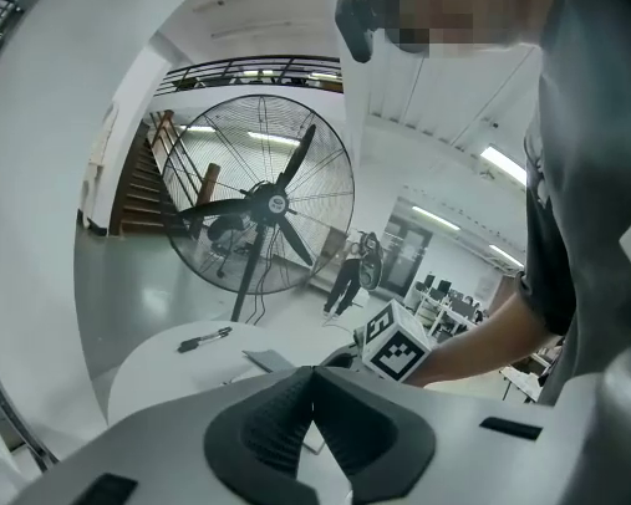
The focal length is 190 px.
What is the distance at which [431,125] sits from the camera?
201.3 cm

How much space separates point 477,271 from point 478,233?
3.025 ft

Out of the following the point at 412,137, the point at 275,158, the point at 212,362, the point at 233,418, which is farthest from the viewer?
the point at 412,137

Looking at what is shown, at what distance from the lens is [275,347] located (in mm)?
470

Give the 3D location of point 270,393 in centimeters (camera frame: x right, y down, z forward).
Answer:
(-1.9, 6.0, 6.6)

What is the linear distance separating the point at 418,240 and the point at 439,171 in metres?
1.663

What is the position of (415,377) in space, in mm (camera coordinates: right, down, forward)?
(160, 193, 238)

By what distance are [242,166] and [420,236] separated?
168.81 inches

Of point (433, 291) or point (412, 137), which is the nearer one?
point (412, 137)

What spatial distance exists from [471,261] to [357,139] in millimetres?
3759

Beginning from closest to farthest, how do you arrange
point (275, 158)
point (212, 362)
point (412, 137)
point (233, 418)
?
point (233, 418) → point (212, 362) → point (275, 158) → point (412, 137)

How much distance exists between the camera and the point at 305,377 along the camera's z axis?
8.8cm

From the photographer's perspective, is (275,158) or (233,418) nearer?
(233,418)

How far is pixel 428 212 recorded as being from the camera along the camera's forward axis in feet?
12.871

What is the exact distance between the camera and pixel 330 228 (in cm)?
85.0

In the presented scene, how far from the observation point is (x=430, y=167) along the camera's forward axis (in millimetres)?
2856

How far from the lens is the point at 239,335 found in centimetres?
45.7

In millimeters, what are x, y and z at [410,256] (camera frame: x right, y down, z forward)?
(2148, 74, 4023)

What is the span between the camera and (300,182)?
71.9cm

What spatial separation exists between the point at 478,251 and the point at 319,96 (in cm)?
466.8

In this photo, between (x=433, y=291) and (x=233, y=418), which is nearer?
(x=233, y=418)

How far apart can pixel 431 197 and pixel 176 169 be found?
15.461 feet

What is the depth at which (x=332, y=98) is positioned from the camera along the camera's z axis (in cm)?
242.7
